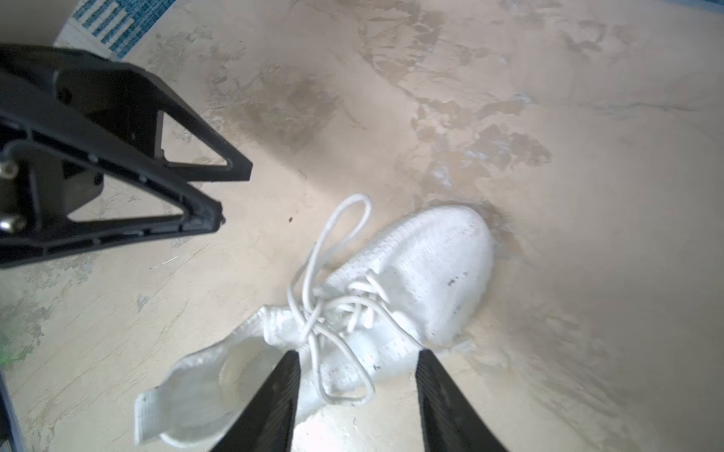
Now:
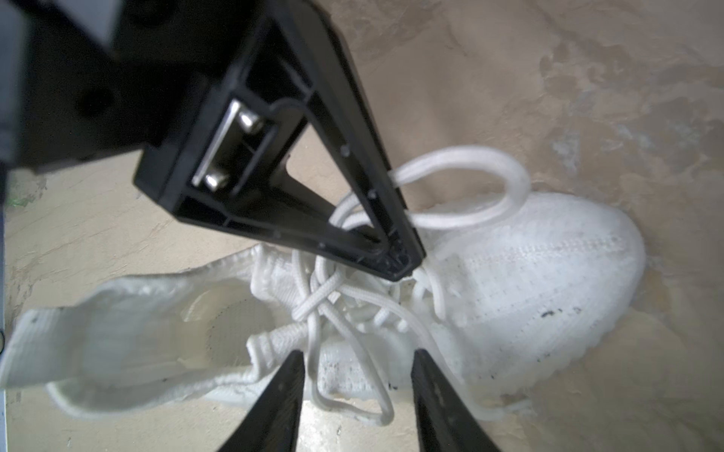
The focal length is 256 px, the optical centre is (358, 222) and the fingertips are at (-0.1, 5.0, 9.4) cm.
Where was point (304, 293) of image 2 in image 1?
[302, 322]
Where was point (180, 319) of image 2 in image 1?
[218, 382]
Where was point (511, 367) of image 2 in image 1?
[441, 323]
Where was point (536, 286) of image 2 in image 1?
[441, 268]
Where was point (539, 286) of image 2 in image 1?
[443, 267]
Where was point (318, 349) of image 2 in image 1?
[320, 361]
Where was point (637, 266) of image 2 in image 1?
[486, 237]
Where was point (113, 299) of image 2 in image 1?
[181, 374]
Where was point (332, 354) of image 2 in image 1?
[331, 362]
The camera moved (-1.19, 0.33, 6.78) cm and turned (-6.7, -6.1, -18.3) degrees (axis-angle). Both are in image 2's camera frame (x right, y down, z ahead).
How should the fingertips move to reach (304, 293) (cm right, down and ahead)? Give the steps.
In image 1: (302, 322)
Lens distortion: small, but non-square pixels can throw off triangulation
Depth by eye ≈ 10.6 cm
Right of the camera = (x - centre x) · depth / focal length = (304 - 358) · 10.6 / 256 = -2.2 cm
Down from the camera = (y - centre y) · depth / focal length = (293 - 222) · 10.6 / 256 = 2.9 cm
Offset = (right, down, depth) - fingertips = (-2.2, 2.9, 10.6) - (-0.1, 5.0, 9.4) = (-2.1, -2.1, 1.2) cm
Is that point where the fingertips would close? no
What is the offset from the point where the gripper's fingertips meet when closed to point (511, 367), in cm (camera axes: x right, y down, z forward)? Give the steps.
In image 1: (441, 323)
Lens distortion: small
Without the rotation = (441, 323) rotated by (6.7, 6.1, 18.3) degrees = (436, 318)
Shift in x = 436 - 511 = -75 px
Pixels from centre = 436 - 358 = 78 px
Depth = (focal length · move right - pixels from centre · move ahead) / shift = (256 · (-1.19) - 78 · 6.78) / (-75) = (-304.64 - 528.84) / (-75) = -833.48 / (-75) = 11.1 cm
Right of the camera ≈ 6.7 cm
Down from the camera ≈ 5.9 cm
Offset = (right, down, depth) - fingertips = (6.7, 5.9, 11.1) - (-0.1, 5.0, 9.4) = (6.8, 0.9, 1.7) cm
Is that point where the fingertips would close? no
